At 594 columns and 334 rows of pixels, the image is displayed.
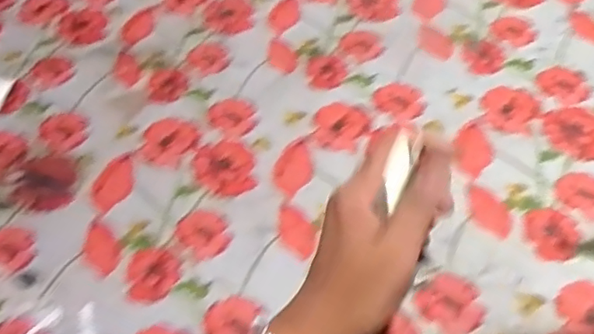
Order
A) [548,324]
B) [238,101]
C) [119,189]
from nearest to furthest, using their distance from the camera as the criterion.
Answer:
[548,324], [119,189], [238,101]

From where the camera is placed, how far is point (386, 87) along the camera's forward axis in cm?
47.3

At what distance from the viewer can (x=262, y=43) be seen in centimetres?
51.2

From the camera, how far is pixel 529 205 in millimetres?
395

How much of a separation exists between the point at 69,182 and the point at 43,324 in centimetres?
11.0

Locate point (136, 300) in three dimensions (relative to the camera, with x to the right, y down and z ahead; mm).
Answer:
(-101, 86, 376)

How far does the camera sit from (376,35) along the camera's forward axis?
0.508m

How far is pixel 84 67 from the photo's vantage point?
1.664ft

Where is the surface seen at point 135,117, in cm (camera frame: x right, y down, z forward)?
(-12.5, -3.8, 47.0)

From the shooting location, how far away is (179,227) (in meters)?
0.405

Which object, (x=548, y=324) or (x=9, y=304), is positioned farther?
(x=9, y=304)

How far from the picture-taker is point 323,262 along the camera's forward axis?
31.4cm

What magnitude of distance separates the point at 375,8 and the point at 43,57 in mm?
289

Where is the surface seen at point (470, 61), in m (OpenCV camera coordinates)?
(0.145, -0.087, 0.482)

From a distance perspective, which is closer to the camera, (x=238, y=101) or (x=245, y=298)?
(x=245, y=298)

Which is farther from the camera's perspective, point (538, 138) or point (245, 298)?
point (538, 138)

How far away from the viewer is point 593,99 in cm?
44.3

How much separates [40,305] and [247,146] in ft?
0.577

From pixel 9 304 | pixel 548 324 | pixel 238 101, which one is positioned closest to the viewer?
pixel 548 324

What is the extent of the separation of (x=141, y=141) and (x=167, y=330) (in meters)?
0.156

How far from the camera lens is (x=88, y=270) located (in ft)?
1.279

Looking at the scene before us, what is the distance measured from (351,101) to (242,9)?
0.494 ft

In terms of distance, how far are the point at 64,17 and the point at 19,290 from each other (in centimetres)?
27.0
